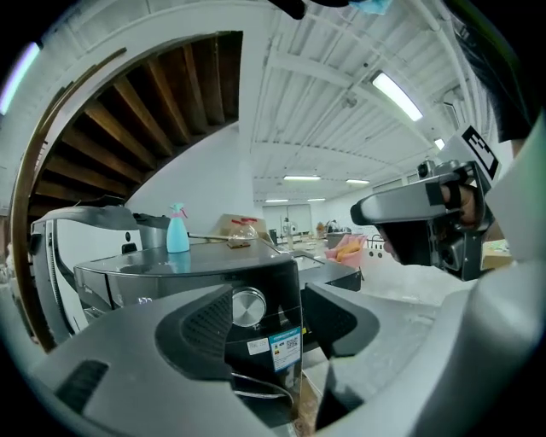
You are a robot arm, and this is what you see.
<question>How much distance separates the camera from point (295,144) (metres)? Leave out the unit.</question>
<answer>2.6</answer>
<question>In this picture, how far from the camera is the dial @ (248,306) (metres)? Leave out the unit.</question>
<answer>0.2</answer>
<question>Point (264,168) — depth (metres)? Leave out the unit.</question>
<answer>3.6</answer>
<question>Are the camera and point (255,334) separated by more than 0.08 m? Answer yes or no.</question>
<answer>Yes</answer>
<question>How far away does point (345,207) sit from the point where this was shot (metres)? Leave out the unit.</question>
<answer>6.1</answer>
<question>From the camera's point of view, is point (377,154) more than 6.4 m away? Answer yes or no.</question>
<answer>No</answer>
